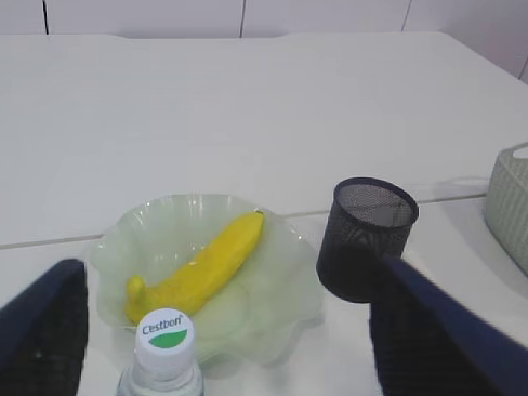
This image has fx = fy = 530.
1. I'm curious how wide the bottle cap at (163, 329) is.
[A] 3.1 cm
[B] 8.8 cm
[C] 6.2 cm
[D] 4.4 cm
A
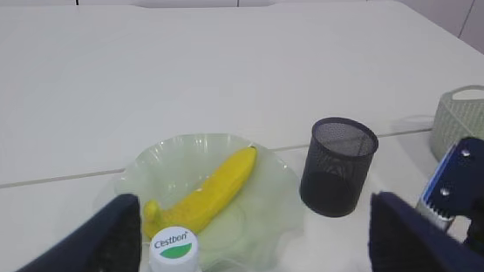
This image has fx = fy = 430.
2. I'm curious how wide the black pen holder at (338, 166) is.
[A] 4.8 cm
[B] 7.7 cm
B
